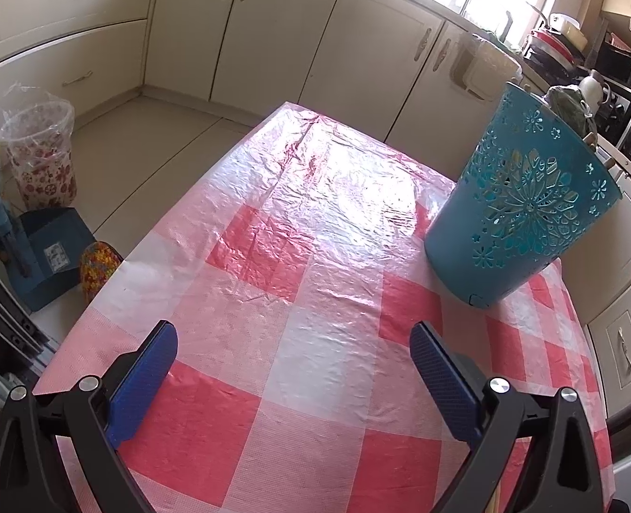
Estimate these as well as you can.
Find the depth of the teal cut-out holder near (519, 209). Answer in cm.
15.2 cm
What distance separates pixel (187, 132) from the camera, in cm?
94.6 cm
Find the depth of the red-and-white checked table near (274, 275). Answer in cm.
16.2 cm
Determine the distance from the red-and-white checked table near (274, 275) to the blue dustpan near (44, 256). Answer in cm.
65.9 cm
How far away does the blue dustpan near (44, 256) sit from the point where this was shot, in cm?
44.6 cm
